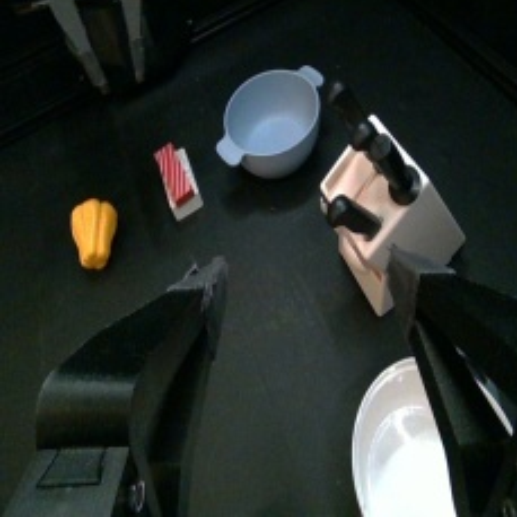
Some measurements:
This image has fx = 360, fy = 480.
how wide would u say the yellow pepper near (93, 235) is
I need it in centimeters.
Looks like 4.7 centimeters.
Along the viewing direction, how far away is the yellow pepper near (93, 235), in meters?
0.401 meters.
